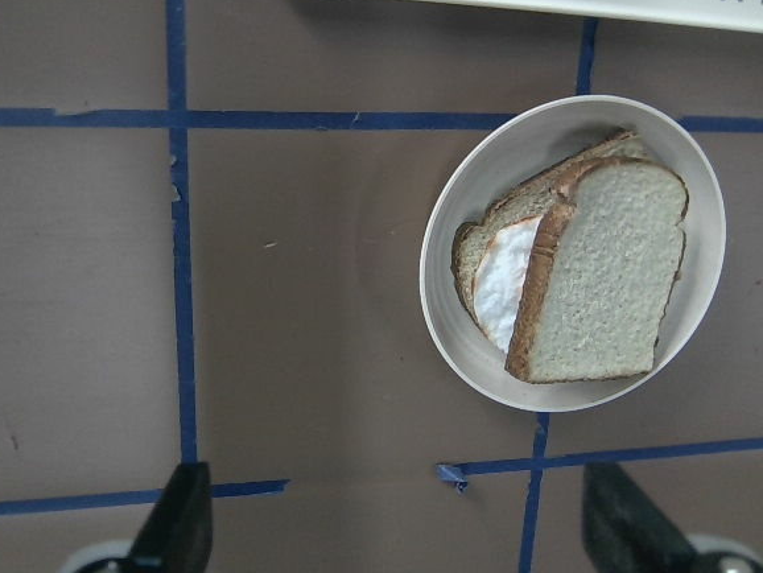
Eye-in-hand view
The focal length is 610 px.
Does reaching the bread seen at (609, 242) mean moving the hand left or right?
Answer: Right.
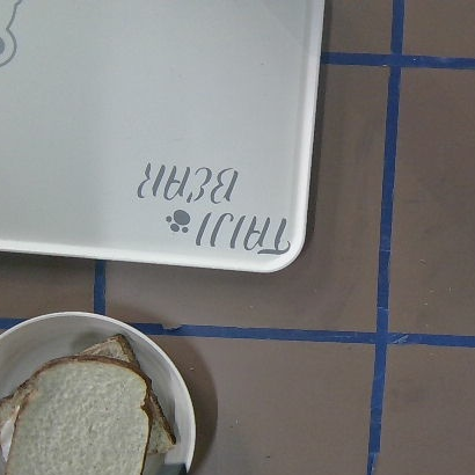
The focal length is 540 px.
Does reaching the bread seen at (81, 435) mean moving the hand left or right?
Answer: Left.
